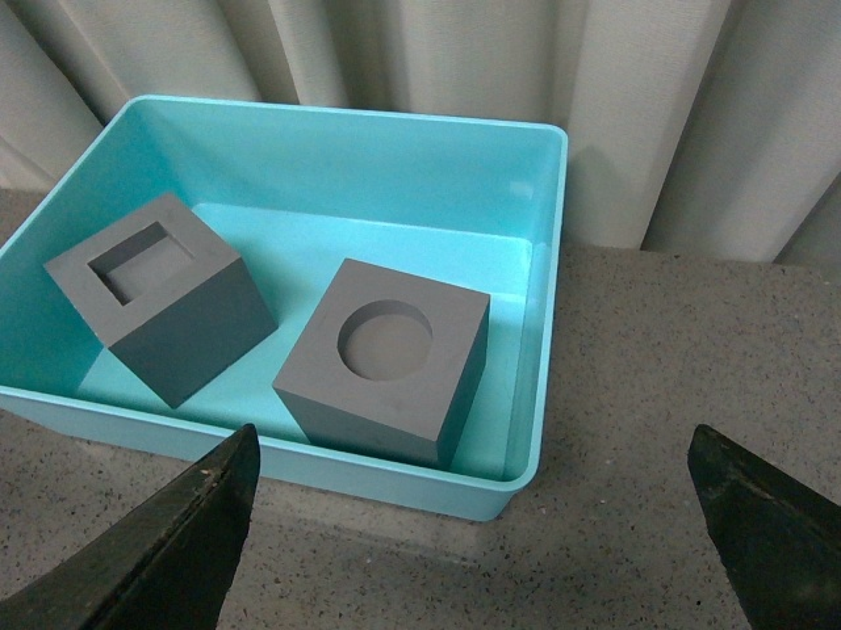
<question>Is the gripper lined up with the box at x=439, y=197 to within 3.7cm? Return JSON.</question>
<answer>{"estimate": false}</answer>
